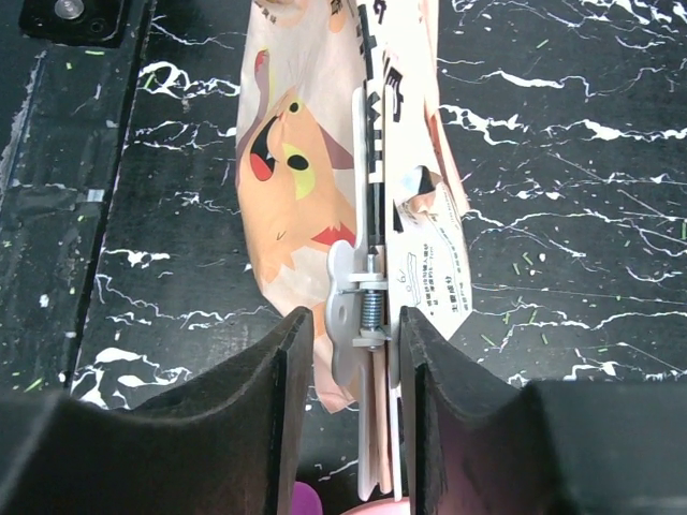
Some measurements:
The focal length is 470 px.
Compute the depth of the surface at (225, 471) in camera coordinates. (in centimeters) 6.4cm
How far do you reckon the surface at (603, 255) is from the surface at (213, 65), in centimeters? 31.3cm
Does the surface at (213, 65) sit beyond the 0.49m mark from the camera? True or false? False
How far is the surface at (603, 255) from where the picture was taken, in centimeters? 31.2cm
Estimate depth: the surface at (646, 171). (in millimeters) 327mm
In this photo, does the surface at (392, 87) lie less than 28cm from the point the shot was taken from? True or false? True
